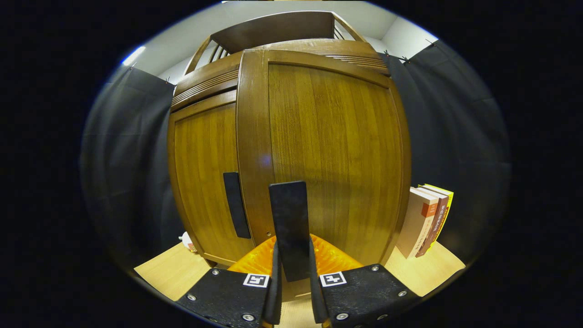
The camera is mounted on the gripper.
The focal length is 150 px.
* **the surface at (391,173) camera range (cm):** 20.9
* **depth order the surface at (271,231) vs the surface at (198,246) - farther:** surface at (198,246)
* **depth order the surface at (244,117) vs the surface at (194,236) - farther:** surface at (194,236)
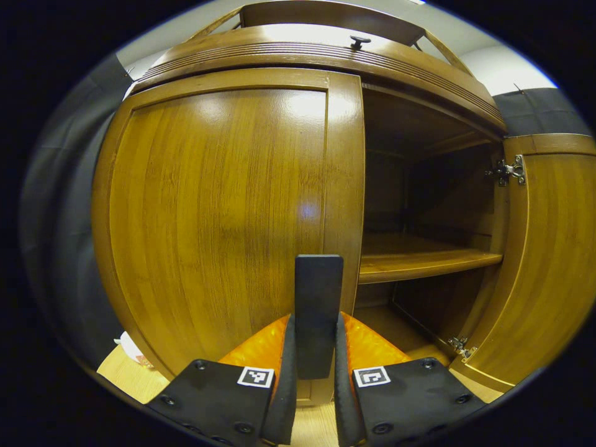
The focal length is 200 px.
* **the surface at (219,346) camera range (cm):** 16.2
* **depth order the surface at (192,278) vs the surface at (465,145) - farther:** surface at (465,145)
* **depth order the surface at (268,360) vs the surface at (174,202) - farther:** surface at (174,202)
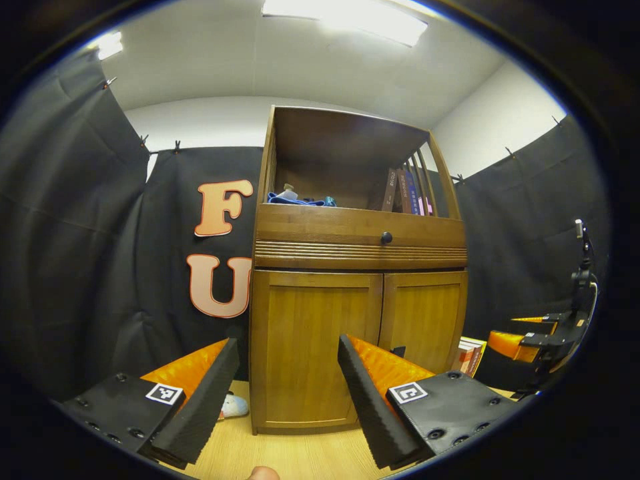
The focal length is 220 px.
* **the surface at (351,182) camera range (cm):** 94.5
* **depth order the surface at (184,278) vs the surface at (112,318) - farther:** surface at (184,278)
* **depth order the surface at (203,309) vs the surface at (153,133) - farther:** surface at (153,133)
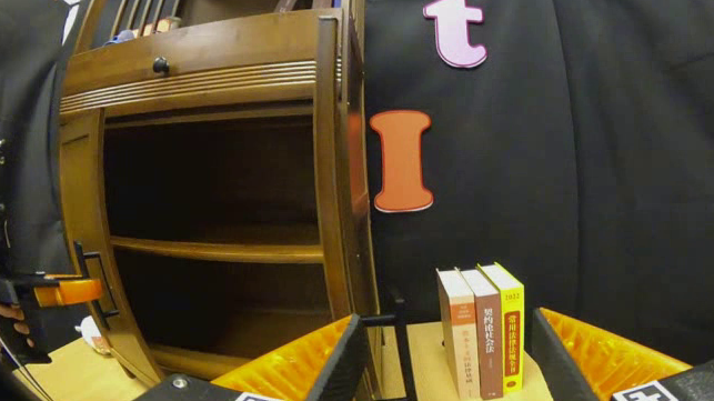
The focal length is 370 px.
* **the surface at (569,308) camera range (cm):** 101.8
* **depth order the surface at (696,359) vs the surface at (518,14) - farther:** surface at (518,14)
